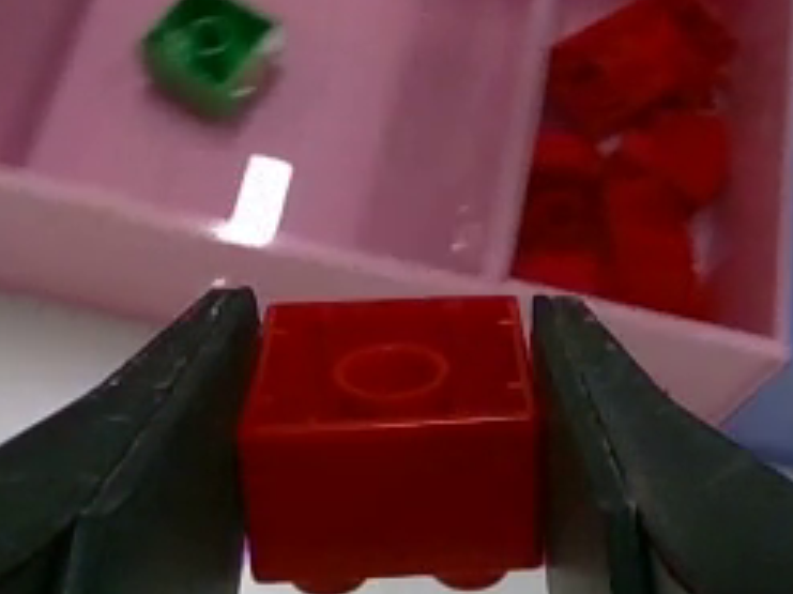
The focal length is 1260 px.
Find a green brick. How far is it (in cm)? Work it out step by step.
Pixel: (213, 52)
Edges: (161, 18), (262, 85)
Size in pixels = sqrt((262 - 161)^2 + (85 - 18)^2) = 121 px
Physical size: about 3.8 cm
Depth = focal length * physical size / size in pixels = 1260 * 3.8 / 121 = 39.6 cm
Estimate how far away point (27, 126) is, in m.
0.381
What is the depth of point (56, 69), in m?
0.395
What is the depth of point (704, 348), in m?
0.309
